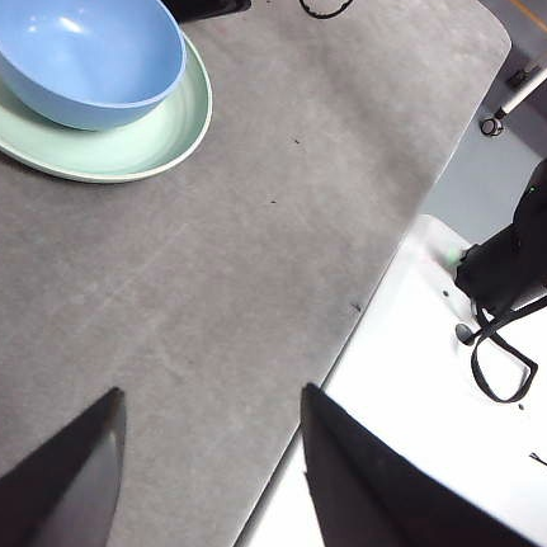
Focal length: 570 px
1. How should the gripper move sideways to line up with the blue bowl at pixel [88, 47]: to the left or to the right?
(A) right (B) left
(B) left
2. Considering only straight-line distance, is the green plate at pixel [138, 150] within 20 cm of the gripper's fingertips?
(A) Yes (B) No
(B) No
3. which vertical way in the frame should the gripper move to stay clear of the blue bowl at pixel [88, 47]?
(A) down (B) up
(A) down
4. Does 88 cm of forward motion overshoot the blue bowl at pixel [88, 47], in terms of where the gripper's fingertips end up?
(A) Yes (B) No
(A) Yes
